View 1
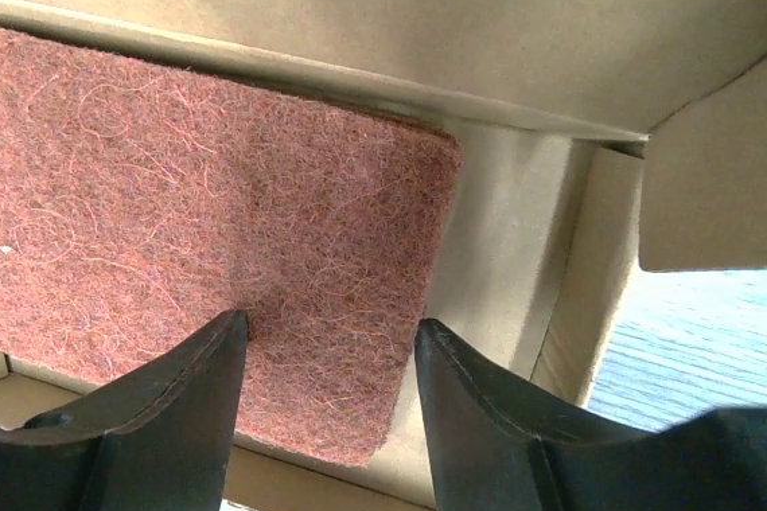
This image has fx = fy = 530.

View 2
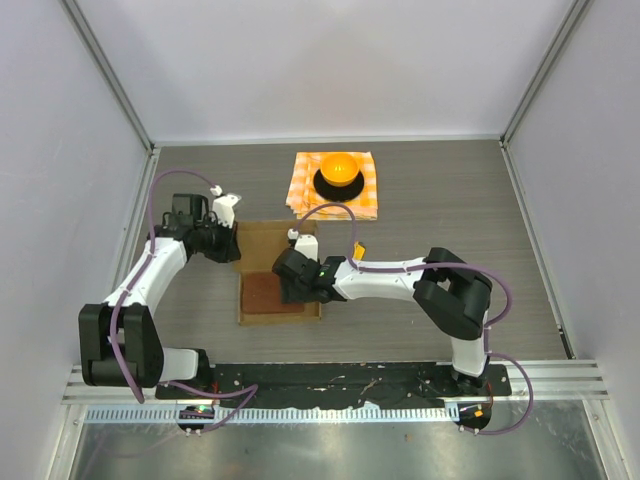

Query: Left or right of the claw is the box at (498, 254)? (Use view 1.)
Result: right
